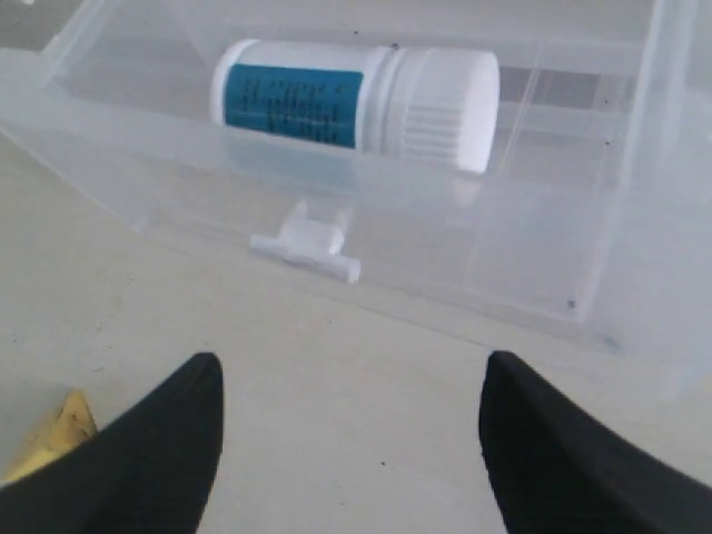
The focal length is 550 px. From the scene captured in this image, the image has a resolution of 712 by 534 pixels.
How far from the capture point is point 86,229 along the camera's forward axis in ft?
1.364

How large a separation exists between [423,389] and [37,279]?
0.294 meters

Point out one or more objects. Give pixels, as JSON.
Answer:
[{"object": "teal label", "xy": [293, 104]}]

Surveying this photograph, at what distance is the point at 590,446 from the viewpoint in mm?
82

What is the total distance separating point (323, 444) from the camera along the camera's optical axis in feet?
0.941

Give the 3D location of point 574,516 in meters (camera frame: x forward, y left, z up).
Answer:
(0.074, -0.030, -0.037)

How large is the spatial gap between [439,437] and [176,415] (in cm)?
20.8

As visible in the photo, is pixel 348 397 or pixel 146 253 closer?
pixel 348 397

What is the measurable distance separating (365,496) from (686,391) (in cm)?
15.8

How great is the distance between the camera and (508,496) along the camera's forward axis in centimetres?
10.0

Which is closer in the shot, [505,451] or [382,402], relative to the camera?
[505,451]

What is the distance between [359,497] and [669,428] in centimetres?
14.6

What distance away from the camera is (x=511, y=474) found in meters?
0.099

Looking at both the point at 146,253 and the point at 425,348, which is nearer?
the point at 425,348

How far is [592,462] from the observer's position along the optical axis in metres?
0.077

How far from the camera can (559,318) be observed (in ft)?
0.946

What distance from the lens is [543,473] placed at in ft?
0.281

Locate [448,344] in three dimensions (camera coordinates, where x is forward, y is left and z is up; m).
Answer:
(0.297, -0.051, -0.054)
